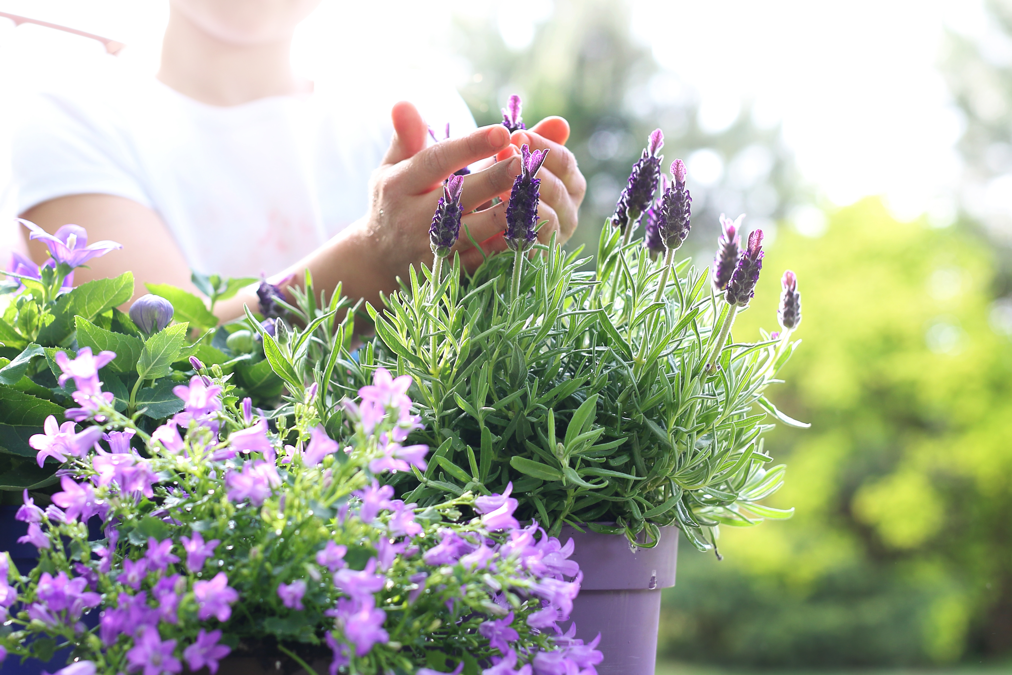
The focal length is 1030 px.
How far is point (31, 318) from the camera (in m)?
0.650
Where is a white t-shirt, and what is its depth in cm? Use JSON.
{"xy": [223, 161], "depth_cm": 120.2}
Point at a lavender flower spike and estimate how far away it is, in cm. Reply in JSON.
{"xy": [524, 201], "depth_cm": 56.6}
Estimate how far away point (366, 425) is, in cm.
48.6
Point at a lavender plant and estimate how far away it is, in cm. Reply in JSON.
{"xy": [592, 378], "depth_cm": 60.7}
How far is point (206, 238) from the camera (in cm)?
116.2
